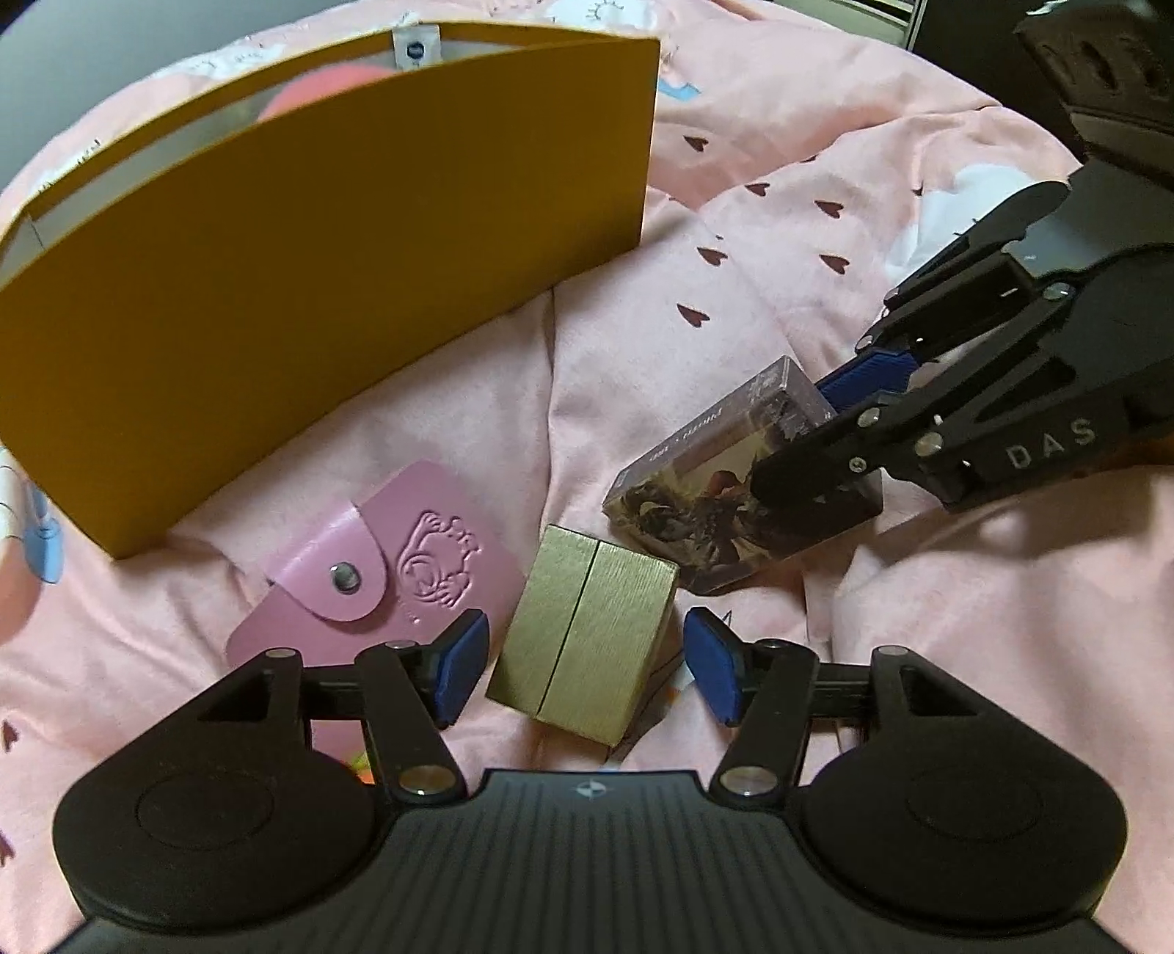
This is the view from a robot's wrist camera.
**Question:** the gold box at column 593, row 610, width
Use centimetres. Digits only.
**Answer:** 4.3

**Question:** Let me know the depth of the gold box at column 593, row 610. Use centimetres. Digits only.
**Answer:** 15.9

